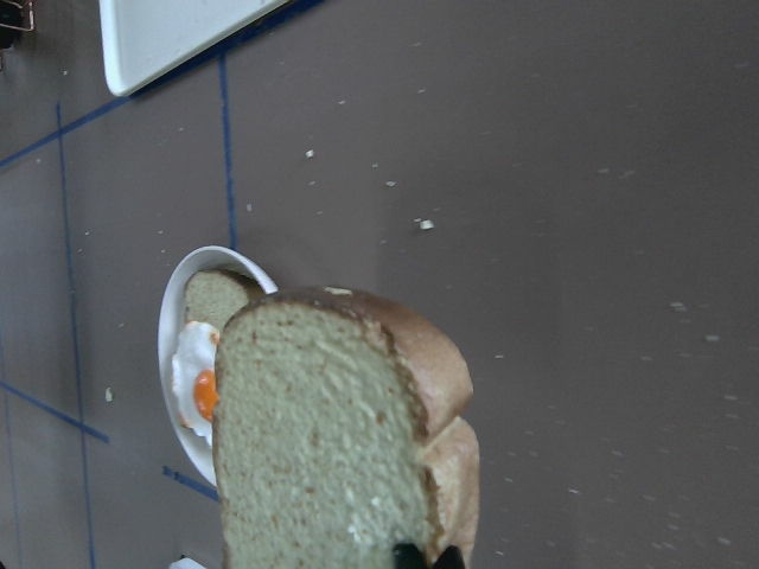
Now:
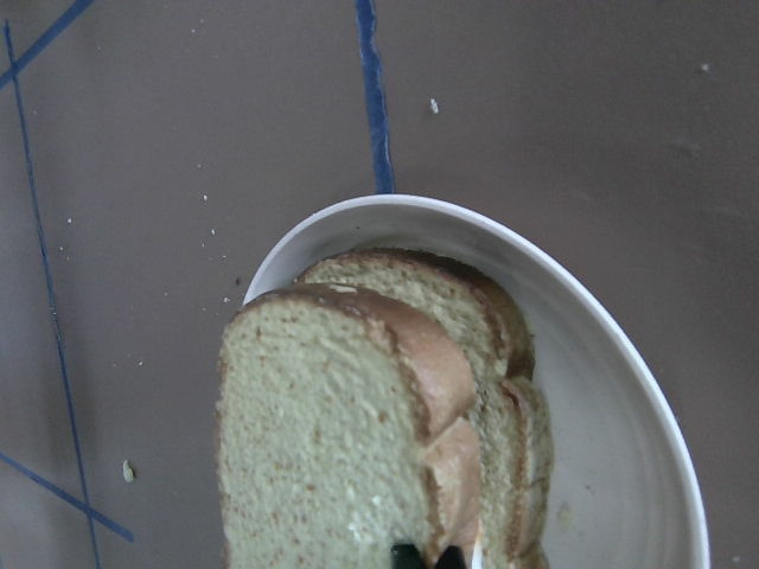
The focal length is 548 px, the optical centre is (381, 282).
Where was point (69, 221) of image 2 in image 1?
[86, 233]
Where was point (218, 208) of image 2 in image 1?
[166, 238]
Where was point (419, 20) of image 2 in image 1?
[245, 168]
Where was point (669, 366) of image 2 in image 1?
hidden
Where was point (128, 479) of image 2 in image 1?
[108, 399]
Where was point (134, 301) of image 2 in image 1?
[120, 287]
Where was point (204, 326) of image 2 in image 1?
[155, 304]
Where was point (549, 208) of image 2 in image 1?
[282, 257]
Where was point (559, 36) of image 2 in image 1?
[285, 188]
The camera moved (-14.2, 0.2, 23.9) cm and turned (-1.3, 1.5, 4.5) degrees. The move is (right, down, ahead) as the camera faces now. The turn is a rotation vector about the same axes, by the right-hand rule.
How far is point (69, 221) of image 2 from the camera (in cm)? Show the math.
Same point in image 1: (86, 233)
Lens distortion: small
With the camera's turn undone = (86, 233) rotated by (1.3, -1.5, -4.5) degrees = (63, 244)
Disparity in y = 244 - 221 = 23 px
Pixels from centre = 244 - 282 = -38 px
Depth = (focal length * move down - pixels from centre * move ahead) / disparity = (548 * 0.2 - (-38) * 23.9) / 23 = (109.6 - (-908.2)) / 23 = 1017.8 / 23 = 44.3 cm
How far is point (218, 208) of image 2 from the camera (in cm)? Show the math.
Same point in image 1: (166, 238)
Lens distortion: small
With the camera's turn undone = (166, 238) rotated by (1.3, -1.5, -4.5) degrees = (146, 243)
Disparity in x = 146 - 218 = -72 px
Pixels from centre = 146 - 381 = -235 px
Depth = (focal length * move right - pixels from centre * move ahead) / disparity = (548 * (-14.2) - (-235) * 23.9) / (-72) = (-7781.6 - (-5616.5)) / (-72) = -2165.1 / (-72) = 30.1 cm
